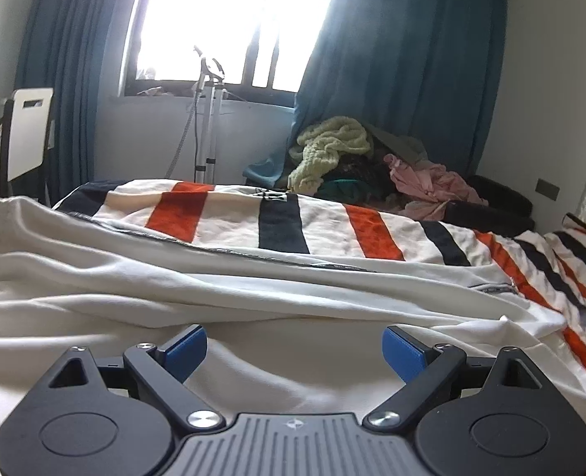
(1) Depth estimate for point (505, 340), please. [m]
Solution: 0.37 meters
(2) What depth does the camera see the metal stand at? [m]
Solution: 1.57 meters
